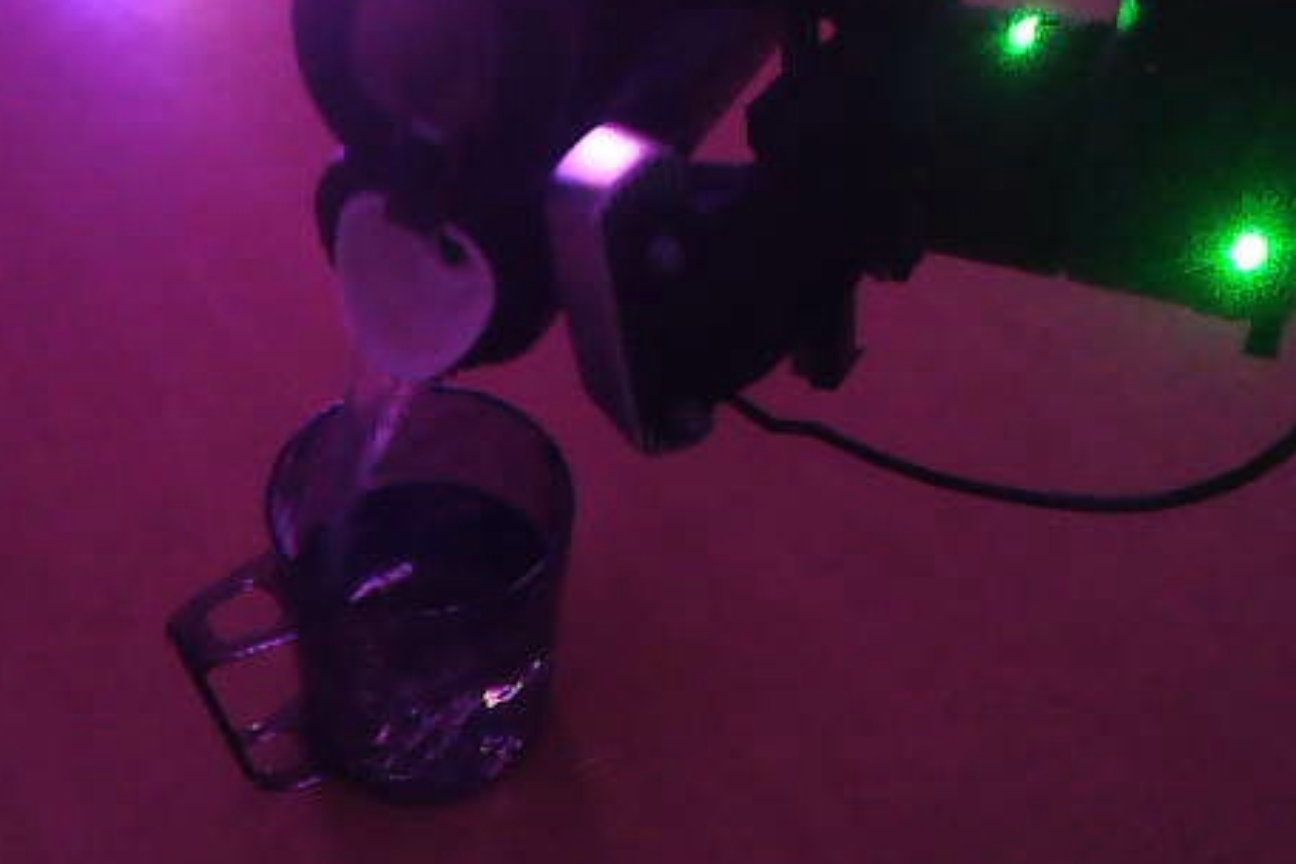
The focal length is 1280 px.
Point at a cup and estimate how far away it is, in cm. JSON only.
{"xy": [410, 569], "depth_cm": 34.7}
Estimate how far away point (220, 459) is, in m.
0.441
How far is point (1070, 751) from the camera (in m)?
0.401
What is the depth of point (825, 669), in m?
0.411
